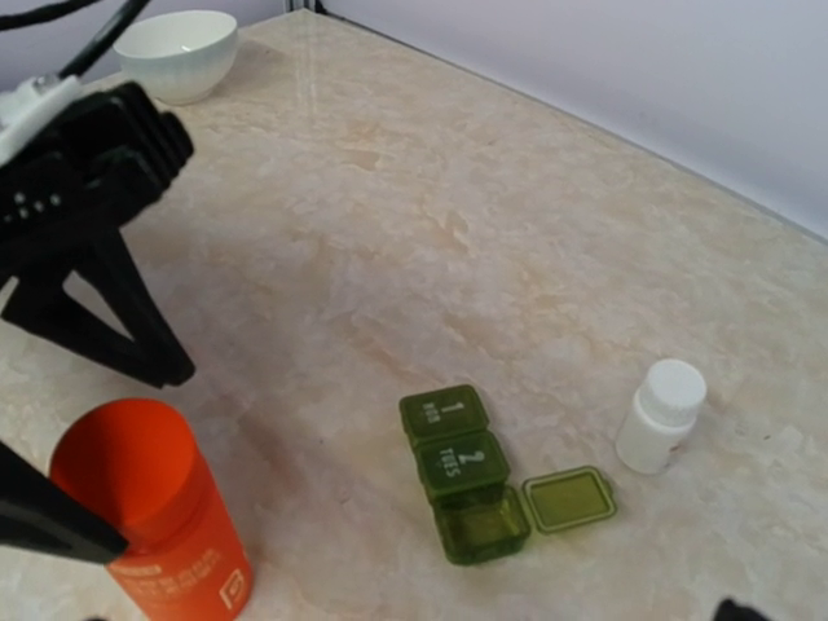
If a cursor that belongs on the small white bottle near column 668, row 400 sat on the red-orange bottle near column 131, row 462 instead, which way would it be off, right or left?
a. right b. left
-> b
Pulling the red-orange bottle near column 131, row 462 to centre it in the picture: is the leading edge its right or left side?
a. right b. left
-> a
